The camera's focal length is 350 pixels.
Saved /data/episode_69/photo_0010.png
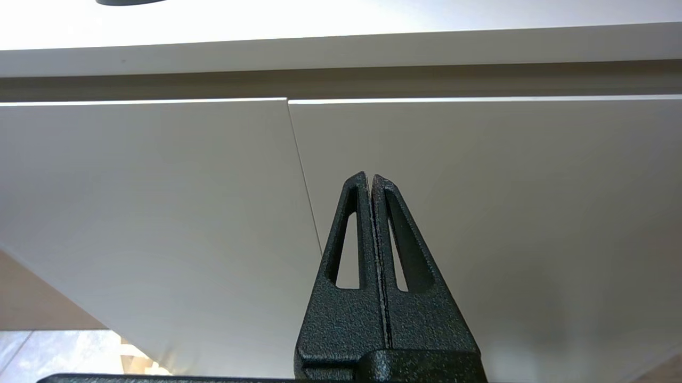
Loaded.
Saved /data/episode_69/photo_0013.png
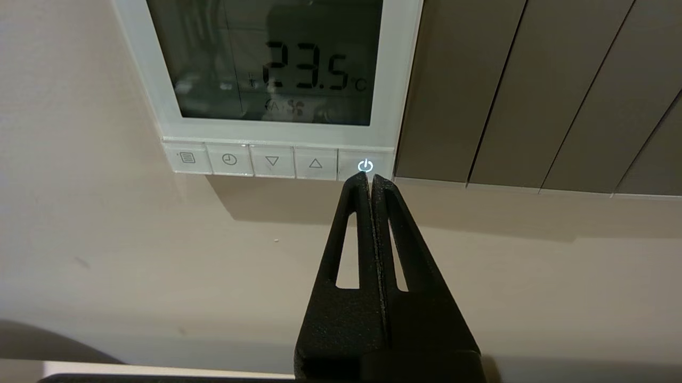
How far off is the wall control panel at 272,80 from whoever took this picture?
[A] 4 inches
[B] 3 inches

A

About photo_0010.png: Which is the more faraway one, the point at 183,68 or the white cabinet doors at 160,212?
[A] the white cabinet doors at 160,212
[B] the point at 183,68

A

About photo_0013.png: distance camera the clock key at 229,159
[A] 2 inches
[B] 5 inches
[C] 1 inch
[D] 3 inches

B

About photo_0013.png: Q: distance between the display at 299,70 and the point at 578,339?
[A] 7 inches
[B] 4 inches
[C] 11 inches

C

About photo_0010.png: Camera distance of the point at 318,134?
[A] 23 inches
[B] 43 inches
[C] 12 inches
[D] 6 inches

C

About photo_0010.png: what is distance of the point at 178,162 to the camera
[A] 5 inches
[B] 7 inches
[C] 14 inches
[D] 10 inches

C

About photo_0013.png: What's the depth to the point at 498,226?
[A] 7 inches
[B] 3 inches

A

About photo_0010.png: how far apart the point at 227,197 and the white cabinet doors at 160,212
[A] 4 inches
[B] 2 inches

A

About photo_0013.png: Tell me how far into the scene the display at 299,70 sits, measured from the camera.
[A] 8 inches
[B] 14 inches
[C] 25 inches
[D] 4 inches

D

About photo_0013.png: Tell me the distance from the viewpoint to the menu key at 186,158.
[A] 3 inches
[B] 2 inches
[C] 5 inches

C

